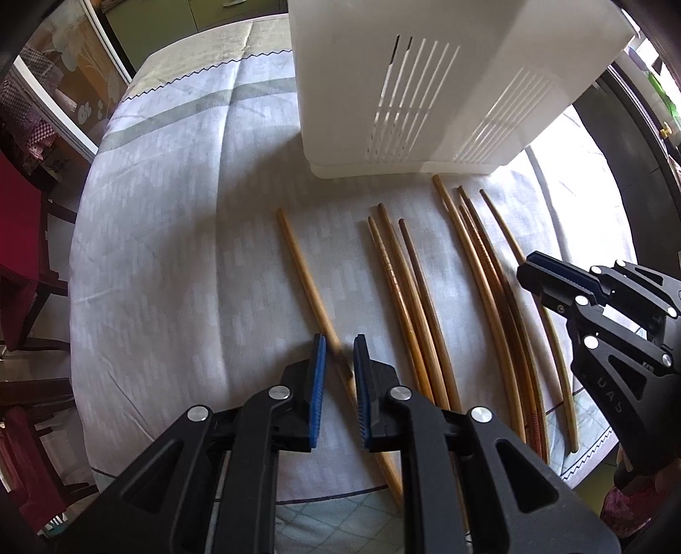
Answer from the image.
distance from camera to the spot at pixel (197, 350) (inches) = 4.9
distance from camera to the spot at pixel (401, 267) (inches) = 5.5
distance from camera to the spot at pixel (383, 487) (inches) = 4.6
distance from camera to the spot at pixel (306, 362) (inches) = 4.1
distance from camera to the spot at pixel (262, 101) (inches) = 6.2
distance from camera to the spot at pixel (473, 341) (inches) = 5.3
